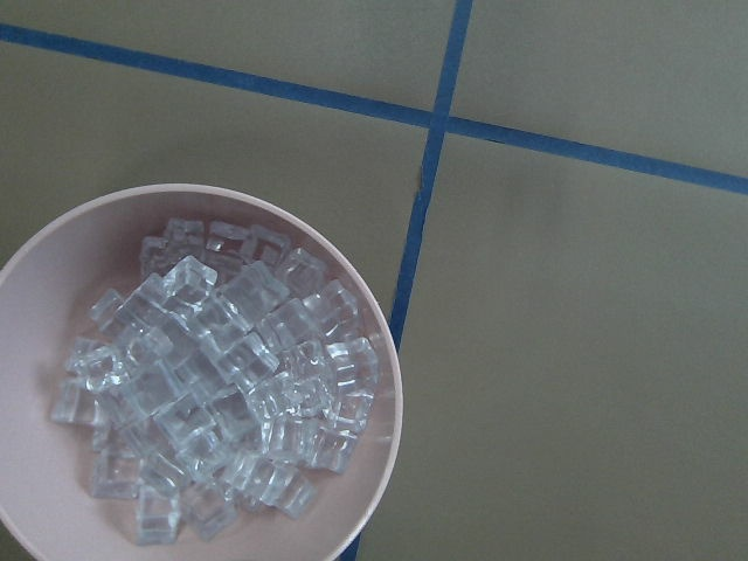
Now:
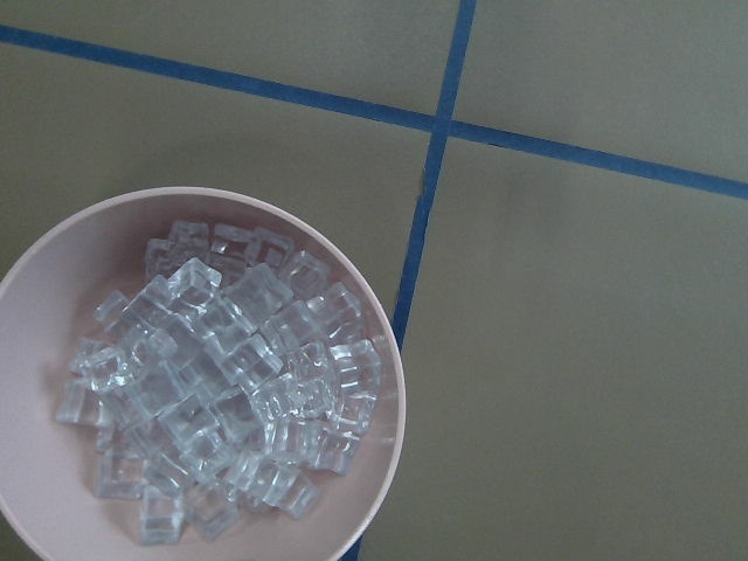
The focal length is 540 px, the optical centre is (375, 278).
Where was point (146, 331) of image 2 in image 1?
[141, 330]
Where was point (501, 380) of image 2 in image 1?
[500, 378]
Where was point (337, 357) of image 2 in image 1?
[333, 355]
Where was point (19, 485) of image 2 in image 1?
[13, 485]
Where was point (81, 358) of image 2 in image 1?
[76, 357]
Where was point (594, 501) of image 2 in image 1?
[593, 500]
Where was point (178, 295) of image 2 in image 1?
[173, 293]
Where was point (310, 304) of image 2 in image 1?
[306, 302]
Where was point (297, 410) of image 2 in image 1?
[294, 409]
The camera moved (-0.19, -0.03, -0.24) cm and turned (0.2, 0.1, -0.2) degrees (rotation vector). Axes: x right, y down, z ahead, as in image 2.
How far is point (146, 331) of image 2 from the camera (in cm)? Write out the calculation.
Same point in image 1: (141, 330)
Lens distortion: small
With the camera's turn undone = (141, 330) rotated by (-0.2, -0.1, 0.2) degrees = (140, 331)
Parallax in x = 140 - 146 = -6 px, too small to triangulate
Estimated depth ~ 29.0 cm
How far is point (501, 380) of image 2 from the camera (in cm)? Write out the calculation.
Same point in image 1: (500, 378)
Lens distortion: small
With the camera's turn undone = (500, 378) rotated by (-0.2, -0.1, 0.2) degrees = (499, 380)
Parallax in x = 499 - 501 = -2 px, too small to triangulate
Estimated depth ~ 34.7 cm
